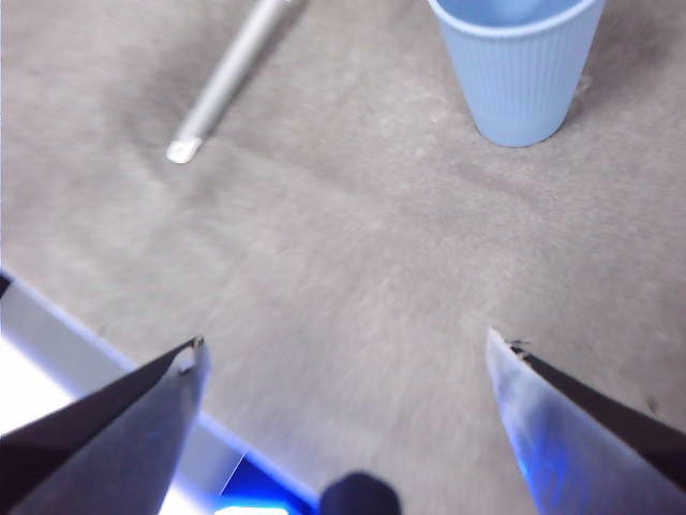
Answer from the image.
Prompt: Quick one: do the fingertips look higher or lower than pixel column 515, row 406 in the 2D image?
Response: In the 2D image, the fingertips appear higher than pixel column 515, row 406.

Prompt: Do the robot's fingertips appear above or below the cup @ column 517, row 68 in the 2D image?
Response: The robot's fingertips appear below the cup @ column 517, row 68 in the 2D image.

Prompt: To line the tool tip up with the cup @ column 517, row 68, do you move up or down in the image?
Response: Should be up.

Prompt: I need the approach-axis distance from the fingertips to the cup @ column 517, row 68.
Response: It's 12.3 centimetres.

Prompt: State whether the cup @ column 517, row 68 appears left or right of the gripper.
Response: Right, I think.

